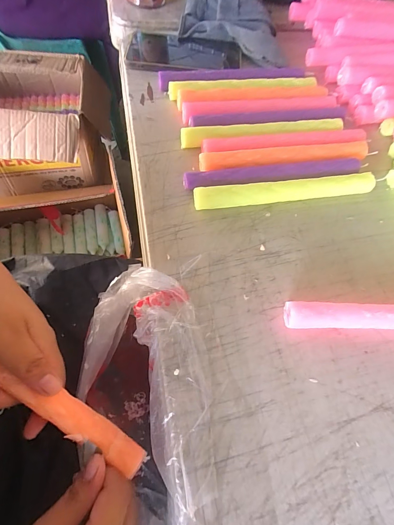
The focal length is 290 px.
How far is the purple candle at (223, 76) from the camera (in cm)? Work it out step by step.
Edges: (158, 80), (305, 76)
Real size: about 19.5 cm
Apparent size = sqrt((305 - 158)^2 + (80 - 76)^2) = 147 px
Depth = focal length * real size / apparent size = 290 * 19.5 / 147 = 38.5 cm
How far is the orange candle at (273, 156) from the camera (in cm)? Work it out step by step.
Edges: (199, 163), (367, 150)
Real size: about 18.9 cm
Apparent size = sqrt((367 - 199)^2 + (163 - 150)^2) = 169 px
Depth = focal length * real size / apparent size = 290 * 18.9 / 169 = 32.4 cm
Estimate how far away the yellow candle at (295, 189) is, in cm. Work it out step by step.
Edges: (194, 199), (375, 183)
Real size: about 19.2 cm
Apparent size = sqrt((375 - 194)^2 + (199 - 183)^2) = 182 px
Depth = focal length * real size / apparent size = 290 * 19.2 / 182 = 30.6 cm
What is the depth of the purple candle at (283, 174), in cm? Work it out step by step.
Edges: (183, 181), (361, 166)
Real size: about 19.3 cm
Apparent size = sqrt((361 - 183)^2 + (181 - 166)^2) = 179 px
Depth = focal length * real size / apparent size = 290 * 19.3 / 179 = 31.3 cm
